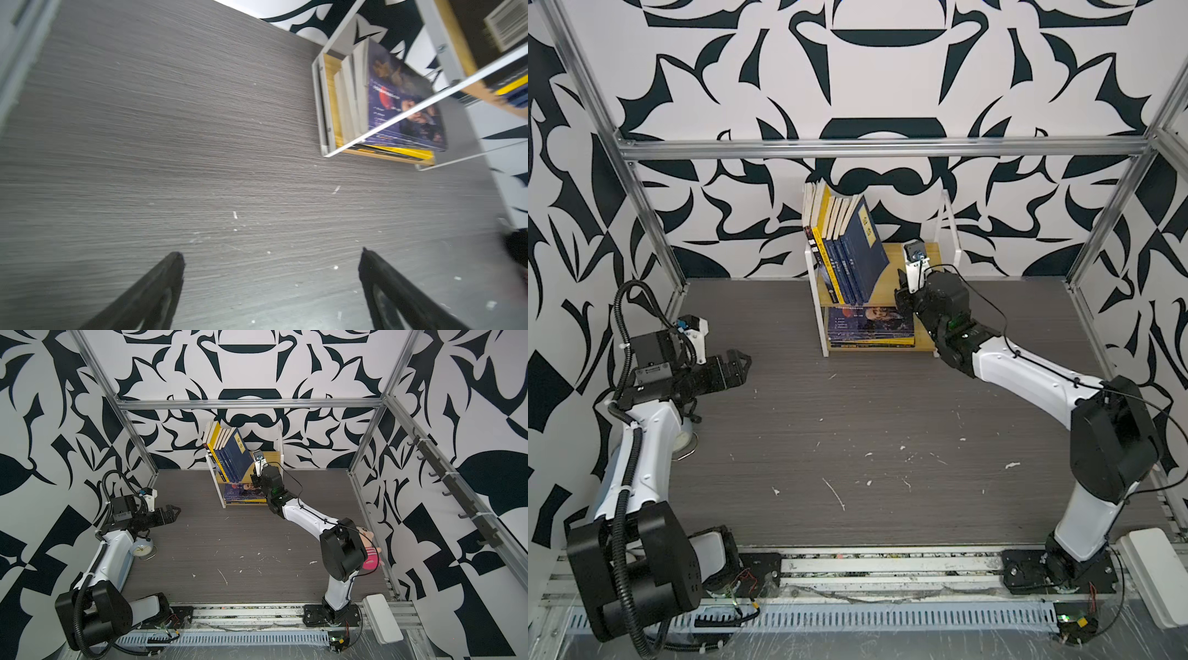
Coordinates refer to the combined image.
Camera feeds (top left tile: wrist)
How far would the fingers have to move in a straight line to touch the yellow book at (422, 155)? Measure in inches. 16.2 in
